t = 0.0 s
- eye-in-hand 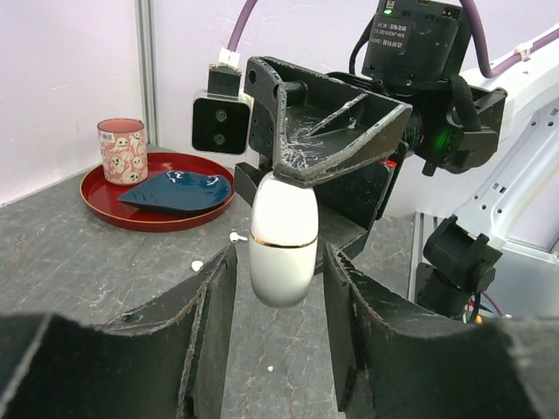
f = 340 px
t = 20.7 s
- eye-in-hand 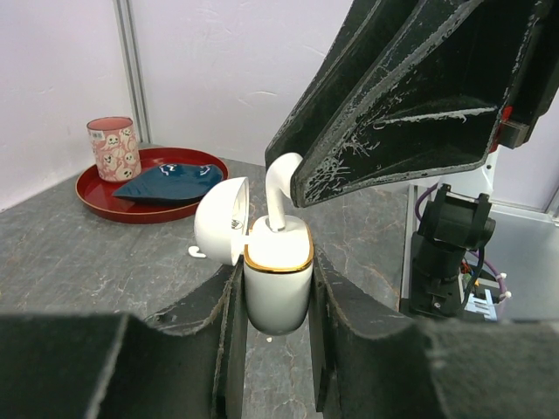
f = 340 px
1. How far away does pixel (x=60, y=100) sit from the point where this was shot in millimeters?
~720 millimetres
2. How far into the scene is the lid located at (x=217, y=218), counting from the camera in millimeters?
~120 millimetres
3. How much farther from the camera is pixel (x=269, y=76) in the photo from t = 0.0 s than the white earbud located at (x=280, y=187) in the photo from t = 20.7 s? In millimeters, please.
59 millimetres
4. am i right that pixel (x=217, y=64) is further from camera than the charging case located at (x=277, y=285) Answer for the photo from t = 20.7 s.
Yes
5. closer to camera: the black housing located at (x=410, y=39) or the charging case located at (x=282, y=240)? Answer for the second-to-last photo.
The charging case
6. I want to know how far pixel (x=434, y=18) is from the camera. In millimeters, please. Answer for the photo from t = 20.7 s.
~103 millimetres
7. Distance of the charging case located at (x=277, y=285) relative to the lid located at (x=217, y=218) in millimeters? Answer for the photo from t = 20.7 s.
~34 millimetres
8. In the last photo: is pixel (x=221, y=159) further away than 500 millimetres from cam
Yes
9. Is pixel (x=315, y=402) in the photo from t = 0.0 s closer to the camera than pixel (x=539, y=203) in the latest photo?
Yes
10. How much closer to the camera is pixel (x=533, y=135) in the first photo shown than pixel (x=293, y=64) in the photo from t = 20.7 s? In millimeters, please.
337 millimetres
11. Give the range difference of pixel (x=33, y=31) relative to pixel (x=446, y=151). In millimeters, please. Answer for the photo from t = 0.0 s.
~337 millimetres
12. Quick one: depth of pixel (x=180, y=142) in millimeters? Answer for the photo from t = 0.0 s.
~948 millimetres
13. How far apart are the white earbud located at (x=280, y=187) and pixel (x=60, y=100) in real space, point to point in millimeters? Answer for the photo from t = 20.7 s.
~796 millimetres
